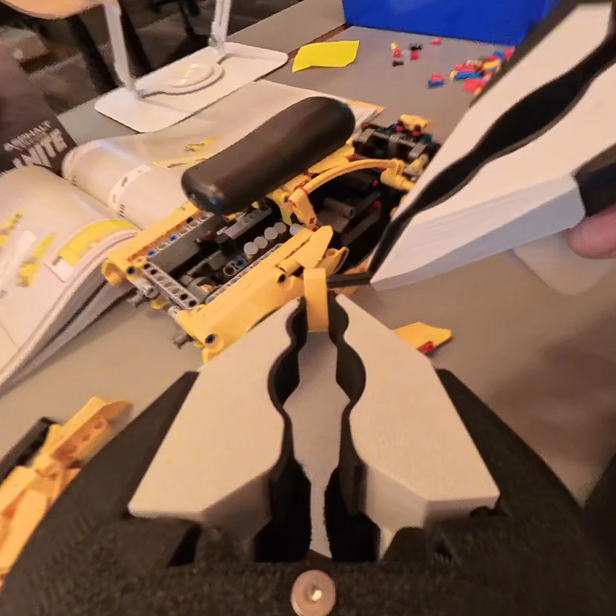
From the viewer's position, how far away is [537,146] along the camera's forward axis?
0.10 metres

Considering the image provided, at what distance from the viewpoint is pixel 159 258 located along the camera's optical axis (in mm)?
235

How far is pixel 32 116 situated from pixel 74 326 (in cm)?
25.8

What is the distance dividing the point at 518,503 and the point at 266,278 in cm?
15.4

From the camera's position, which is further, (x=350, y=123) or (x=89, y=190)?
(x=89, y=190)

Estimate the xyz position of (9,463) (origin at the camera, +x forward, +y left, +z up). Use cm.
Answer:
(19.8, 15.6, -8.2)

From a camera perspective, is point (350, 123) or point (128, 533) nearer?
point (128, 533)

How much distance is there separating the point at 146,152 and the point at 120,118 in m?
0.16

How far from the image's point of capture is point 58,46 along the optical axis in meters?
3.06

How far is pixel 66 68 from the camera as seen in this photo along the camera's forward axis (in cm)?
295.2

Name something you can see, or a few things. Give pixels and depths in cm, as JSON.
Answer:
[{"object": "small yellow connector", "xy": [316, 295], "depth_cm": 13.7}]

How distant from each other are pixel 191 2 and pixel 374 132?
2.46 m

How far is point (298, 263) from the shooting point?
201 millimetres

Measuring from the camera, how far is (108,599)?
51 mm

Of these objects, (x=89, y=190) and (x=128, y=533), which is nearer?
(x=128, y=533)

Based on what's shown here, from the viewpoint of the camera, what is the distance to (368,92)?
41.7cm

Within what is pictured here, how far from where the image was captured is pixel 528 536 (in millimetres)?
56

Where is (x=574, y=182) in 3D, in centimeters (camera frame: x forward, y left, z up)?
(9.0, -6.4, 3.0)
